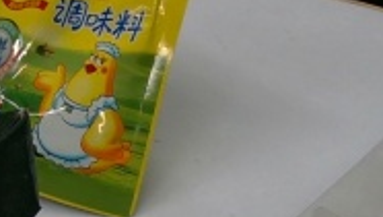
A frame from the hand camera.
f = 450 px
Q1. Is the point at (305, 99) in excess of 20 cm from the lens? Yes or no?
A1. Yes

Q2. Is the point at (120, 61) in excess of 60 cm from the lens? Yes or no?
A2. No

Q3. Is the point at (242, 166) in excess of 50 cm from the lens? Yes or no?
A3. No

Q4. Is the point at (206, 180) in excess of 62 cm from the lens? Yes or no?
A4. No

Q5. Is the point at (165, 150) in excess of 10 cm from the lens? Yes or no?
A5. Yes

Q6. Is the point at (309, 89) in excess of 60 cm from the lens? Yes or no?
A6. No

